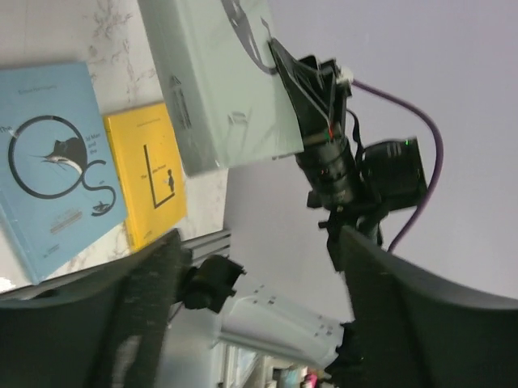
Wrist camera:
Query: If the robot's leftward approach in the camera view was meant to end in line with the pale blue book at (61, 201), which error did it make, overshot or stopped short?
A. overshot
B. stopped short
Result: B.
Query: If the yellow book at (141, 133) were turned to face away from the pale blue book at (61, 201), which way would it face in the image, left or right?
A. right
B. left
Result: A.
